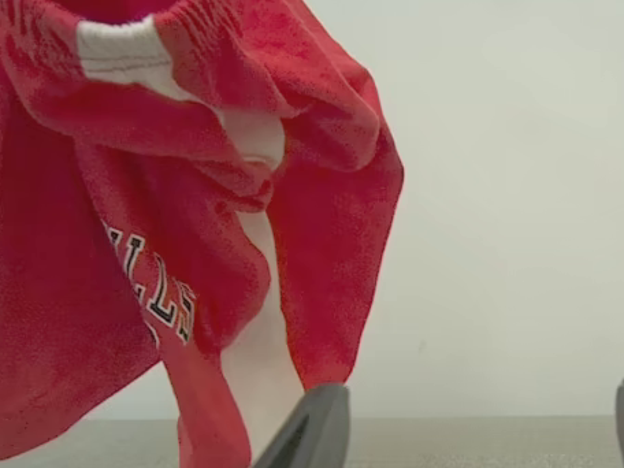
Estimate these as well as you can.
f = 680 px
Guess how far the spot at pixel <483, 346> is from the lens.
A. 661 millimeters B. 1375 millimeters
A
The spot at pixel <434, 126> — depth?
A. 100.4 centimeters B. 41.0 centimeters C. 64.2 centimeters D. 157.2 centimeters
C
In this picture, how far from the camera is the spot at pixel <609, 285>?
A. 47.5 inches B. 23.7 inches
B
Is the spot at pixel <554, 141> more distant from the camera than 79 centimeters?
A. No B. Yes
A
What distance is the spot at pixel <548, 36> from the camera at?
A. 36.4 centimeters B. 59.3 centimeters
B
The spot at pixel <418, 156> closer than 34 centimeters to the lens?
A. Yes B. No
B
